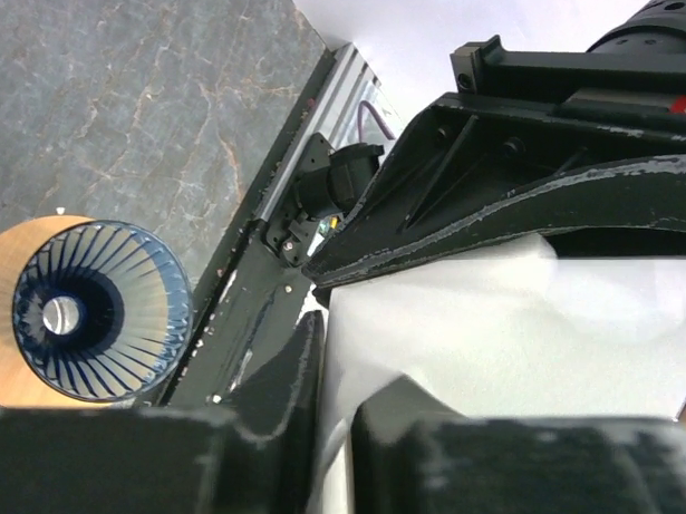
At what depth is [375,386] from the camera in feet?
0.280

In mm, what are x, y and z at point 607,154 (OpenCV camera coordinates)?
(73, -28, 134)

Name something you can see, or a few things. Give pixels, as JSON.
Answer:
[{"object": "paper", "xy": [524, 323]}]

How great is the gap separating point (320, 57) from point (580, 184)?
68.0 centimetres

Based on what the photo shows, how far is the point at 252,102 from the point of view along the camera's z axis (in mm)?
615

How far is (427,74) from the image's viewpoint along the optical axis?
0.797 metres

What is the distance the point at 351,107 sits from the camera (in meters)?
0.775

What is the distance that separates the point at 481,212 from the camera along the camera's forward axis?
14.4 cm

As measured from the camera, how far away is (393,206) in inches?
6.74

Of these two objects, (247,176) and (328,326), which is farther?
(247,176)

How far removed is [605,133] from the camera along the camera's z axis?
13.2cm

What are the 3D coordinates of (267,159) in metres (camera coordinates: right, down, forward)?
(-0.099, -0.126, 0.623)

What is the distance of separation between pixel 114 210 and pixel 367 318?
0.406 meters

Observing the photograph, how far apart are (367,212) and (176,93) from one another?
0.434m

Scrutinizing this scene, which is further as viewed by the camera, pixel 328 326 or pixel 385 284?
pixel 385 284

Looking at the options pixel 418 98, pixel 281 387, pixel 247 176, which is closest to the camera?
pixel 281 387

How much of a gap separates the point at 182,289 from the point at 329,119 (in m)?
0.493

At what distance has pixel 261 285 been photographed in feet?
1.917
